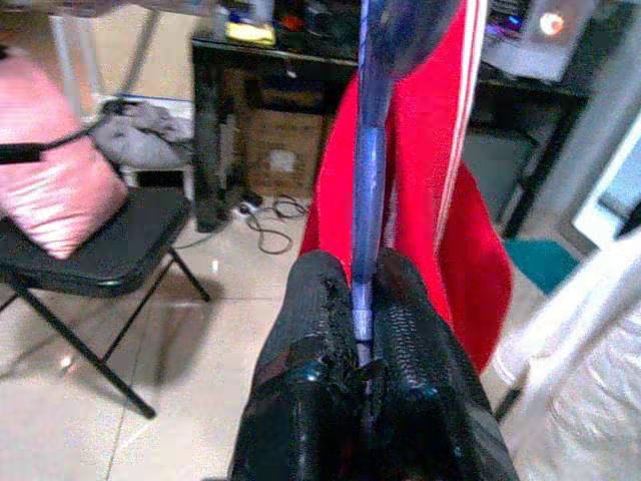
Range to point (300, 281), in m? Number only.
0.077
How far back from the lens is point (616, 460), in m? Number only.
0.494
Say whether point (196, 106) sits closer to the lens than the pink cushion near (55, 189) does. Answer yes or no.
No.
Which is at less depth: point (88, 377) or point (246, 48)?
point (88, 377)
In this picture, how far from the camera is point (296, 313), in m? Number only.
0.067
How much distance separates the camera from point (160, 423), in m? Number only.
0.883
